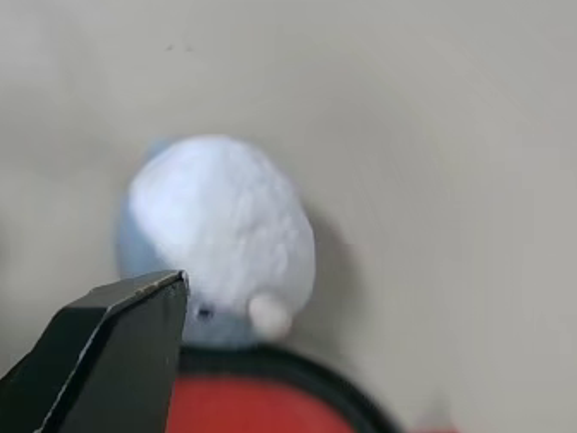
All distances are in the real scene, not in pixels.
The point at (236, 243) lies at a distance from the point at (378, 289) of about 74 mm.
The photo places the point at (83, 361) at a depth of 72 mm.
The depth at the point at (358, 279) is 299 mm.
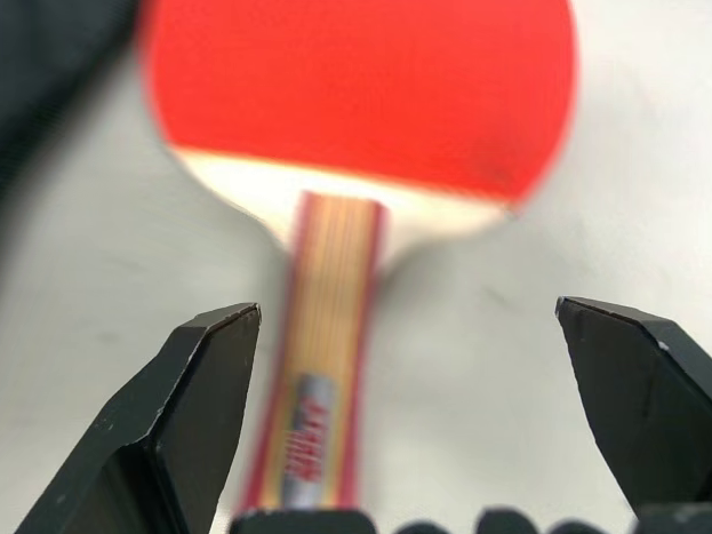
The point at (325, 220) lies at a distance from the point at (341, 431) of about 64 mm.
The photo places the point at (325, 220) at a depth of 144 mm.
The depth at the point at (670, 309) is 157 mm.
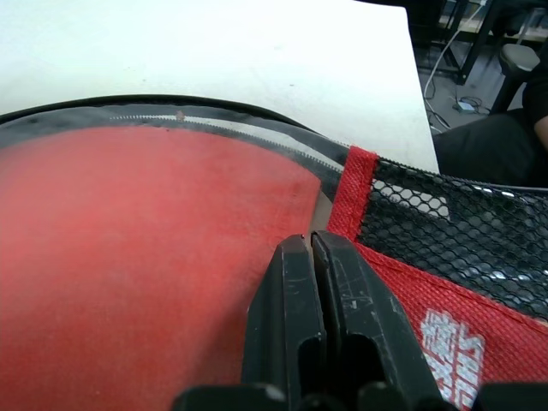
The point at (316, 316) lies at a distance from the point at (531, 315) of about 80 mm.
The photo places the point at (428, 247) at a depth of 115 mm.
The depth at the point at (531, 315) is 101 mm.
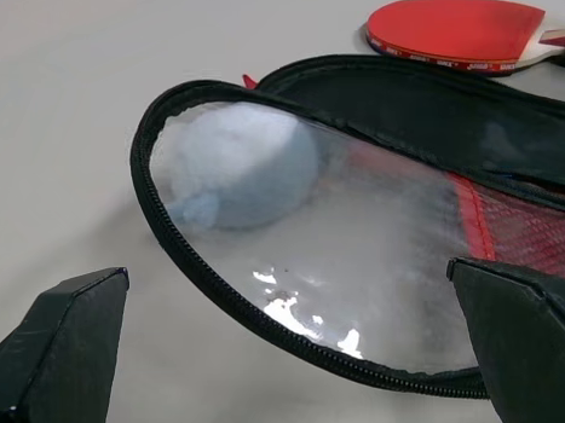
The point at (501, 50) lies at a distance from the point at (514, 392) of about 381 mm.
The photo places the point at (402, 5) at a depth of 475 mm.
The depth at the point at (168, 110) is 166 mm.
